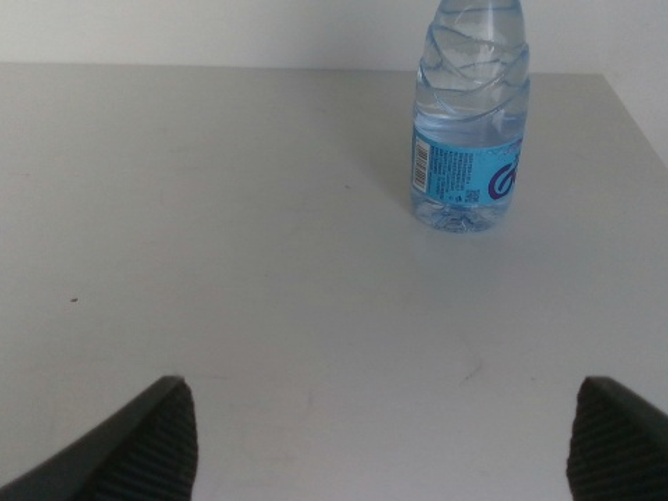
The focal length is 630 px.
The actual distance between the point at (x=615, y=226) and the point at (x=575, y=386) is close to 14.7 cm.
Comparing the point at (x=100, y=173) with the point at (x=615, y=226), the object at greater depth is the point at (x=100, y=173).
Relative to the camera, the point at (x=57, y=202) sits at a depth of 43.0 cm.
